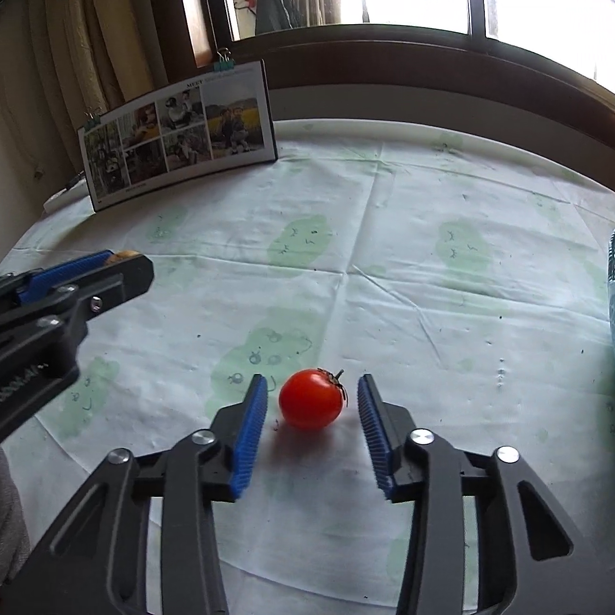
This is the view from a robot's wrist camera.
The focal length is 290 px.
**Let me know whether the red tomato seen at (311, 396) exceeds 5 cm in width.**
no

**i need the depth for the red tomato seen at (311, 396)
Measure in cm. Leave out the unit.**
11.5

